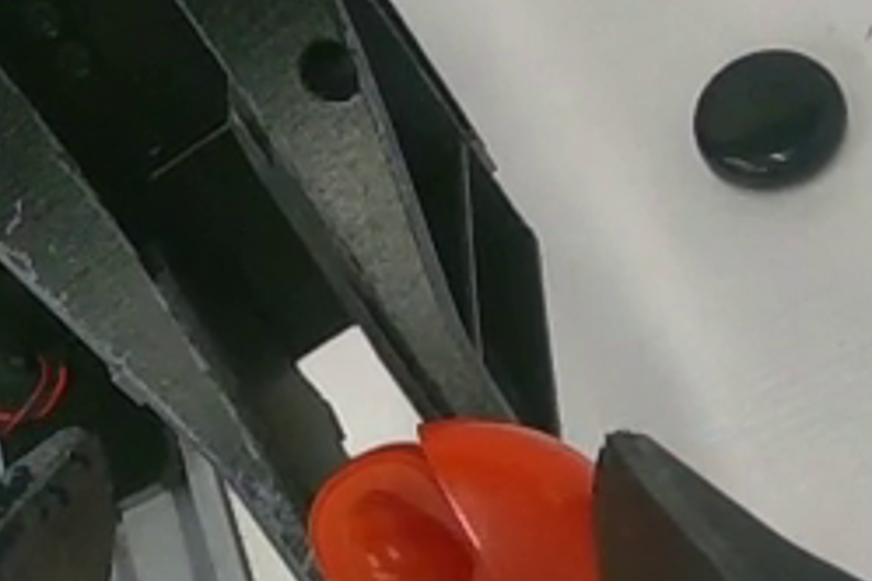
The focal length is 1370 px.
The black round disc near column 768, row 110 width? [centimetres]
=> 4.8
